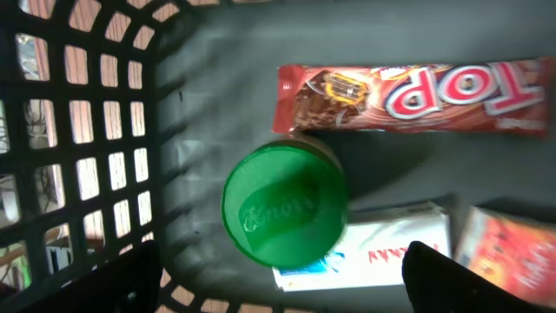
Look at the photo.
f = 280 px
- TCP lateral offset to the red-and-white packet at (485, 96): right: 12.8 cm
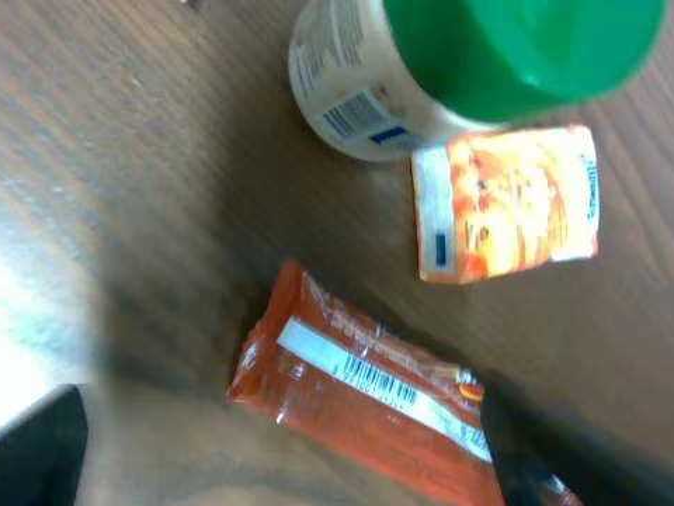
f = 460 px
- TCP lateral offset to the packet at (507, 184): right: 8.2 cm
